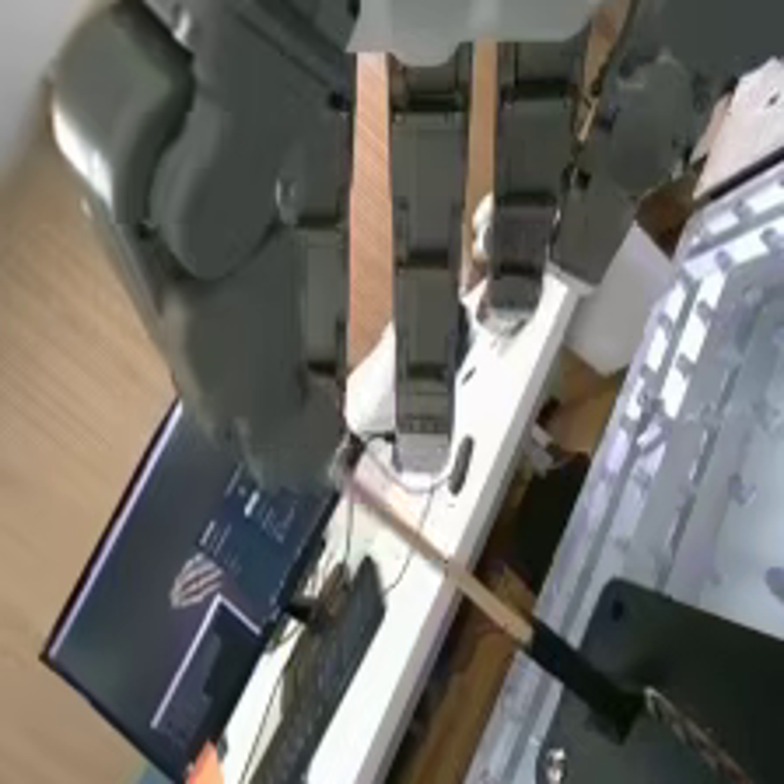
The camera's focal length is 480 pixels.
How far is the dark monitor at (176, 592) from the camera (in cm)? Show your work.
Physical size: about 33.2 cm
Edge pixels: (95, 550), (268, 641)
Size in the image = sqrt((268 - 95)^2 + (641 - 550)^2) = 195 px
Distance = focal length * physical size / size in the image = 480 * 33.2 / 195 = 81.7 cm
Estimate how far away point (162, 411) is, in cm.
248.6
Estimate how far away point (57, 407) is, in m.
2.38
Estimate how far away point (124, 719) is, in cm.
82.4
